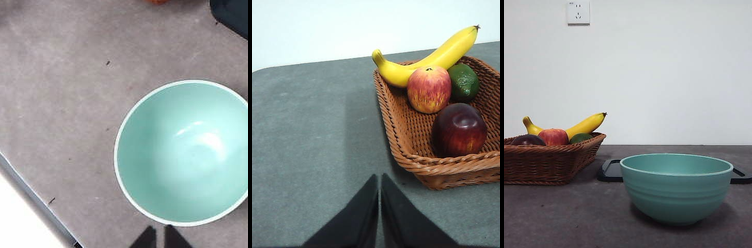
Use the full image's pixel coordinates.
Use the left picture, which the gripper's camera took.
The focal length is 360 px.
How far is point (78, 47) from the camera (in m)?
0.41
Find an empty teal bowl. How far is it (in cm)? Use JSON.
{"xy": [189, 153], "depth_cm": 33.6}
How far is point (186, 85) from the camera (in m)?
0.30
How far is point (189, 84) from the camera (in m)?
0.30
